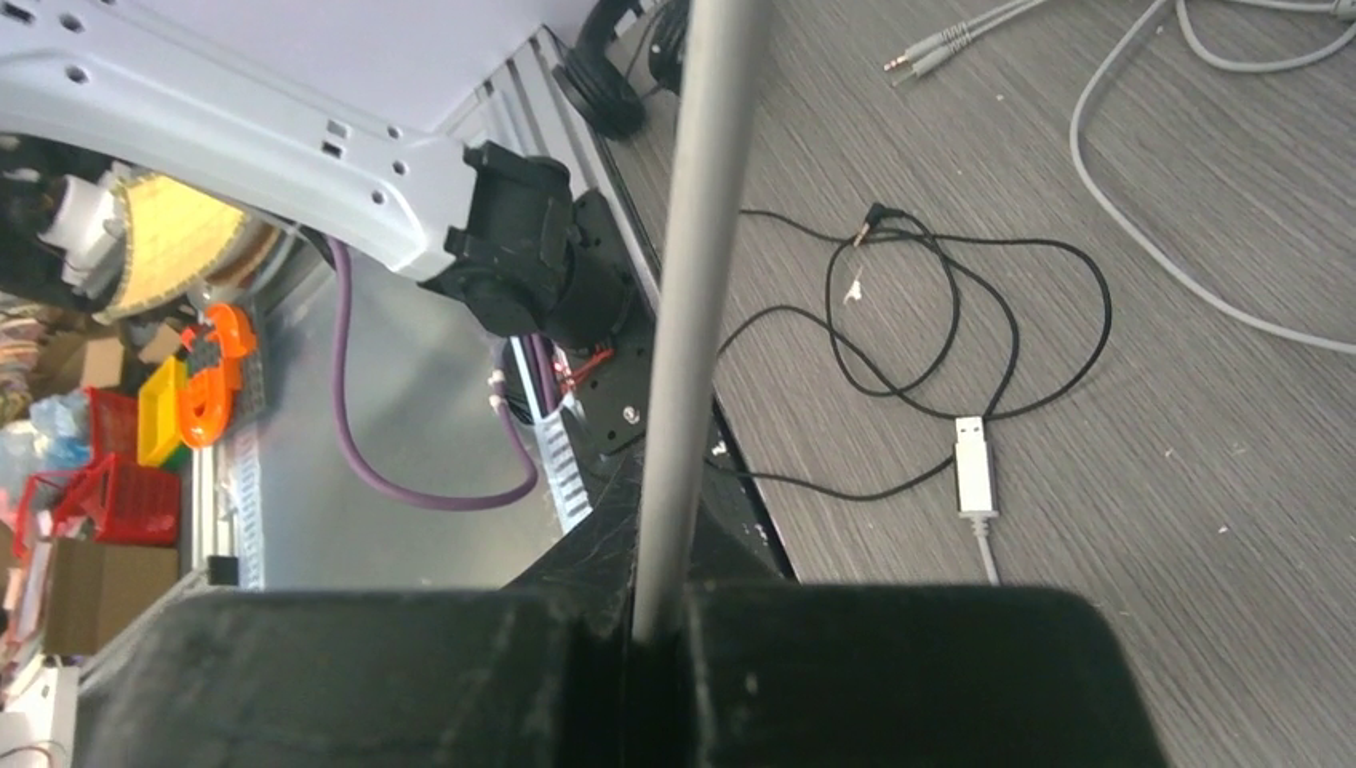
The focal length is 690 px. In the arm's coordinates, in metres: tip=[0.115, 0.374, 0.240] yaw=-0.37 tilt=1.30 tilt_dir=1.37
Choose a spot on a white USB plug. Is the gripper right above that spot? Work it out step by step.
White USB plug: pixel (971, 464)
Going straight down, the gripper lands at: (913, 578)
Error right in the image ≈ 0.036 m
Error up in the image ≈ 0.049 m
Image right, in the arm's axes = (cos(yaw), sin(yaw)) = (cos(-0.37), sin(-0.37)) = (0.932, -0.362)
Image up, in the arm's axes = (-sin(yaw), cos(yaw)) = (0.362, 0.932)
Move = error right * image right + error up * image up = 0.036 * (0.932, -0.362) + 0.049 * (0.362, 0.932) = (0.051, 0.033) m
New position = tip + move = (0.115, 0.374) + (0.051, 0.033) = (0.166, 0.407) m
Length of the move = sqrt(0.051^2 + 0.033^2) = 0.061 m
Lined up (within 0.02 m)? 0.061 >= 0.02, so no
